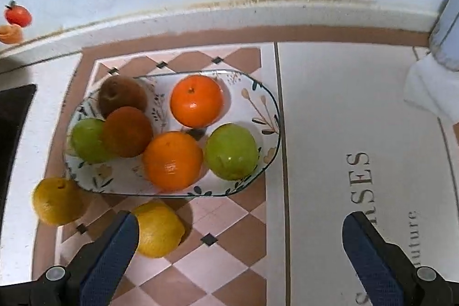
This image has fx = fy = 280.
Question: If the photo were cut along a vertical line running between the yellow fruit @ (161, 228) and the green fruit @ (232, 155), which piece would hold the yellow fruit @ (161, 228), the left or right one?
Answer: left

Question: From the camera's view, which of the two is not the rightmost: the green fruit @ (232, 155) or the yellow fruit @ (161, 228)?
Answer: the yellow fruit

